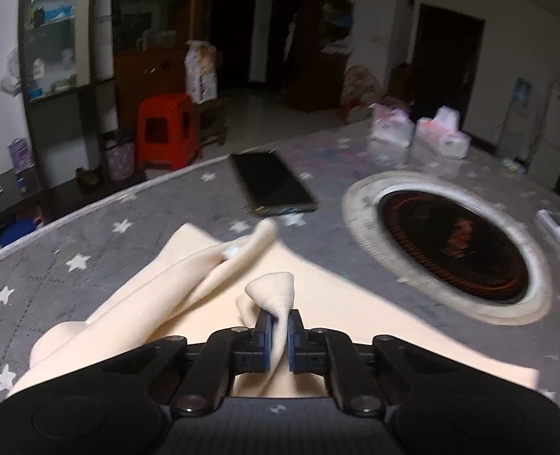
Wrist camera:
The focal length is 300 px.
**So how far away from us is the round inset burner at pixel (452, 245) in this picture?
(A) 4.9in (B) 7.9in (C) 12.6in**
C

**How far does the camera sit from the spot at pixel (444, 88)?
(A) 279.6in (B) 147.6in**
B

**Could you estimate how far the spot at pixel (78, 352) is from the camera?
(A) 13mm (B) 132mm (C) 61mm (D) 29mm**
B

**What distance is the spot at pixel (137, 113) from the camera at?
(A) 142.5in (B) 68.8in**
B

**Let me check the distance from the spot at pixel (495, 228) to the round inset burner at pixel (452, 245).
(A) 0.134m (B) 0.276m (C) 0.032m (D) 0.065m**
A

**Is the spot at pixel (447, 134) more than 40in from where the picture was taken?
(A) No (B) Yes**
A

